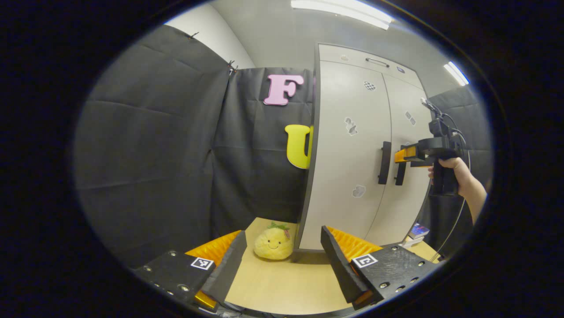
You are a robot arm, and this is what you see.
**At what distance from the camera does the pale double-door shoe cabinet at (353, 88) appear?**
Approximately 14.9 in.

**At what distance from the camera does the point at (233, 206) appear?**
Approximately 40.1 in.

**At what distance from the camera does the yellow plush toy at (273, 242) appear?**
Approximately 19.9 in.

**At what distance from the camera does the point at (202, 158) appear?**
Approximately 33.5 in.

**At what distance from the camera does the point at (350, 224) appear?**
Approximately 16.5 in.

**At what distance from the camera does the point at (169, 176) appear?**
Approximately 22.9 in.

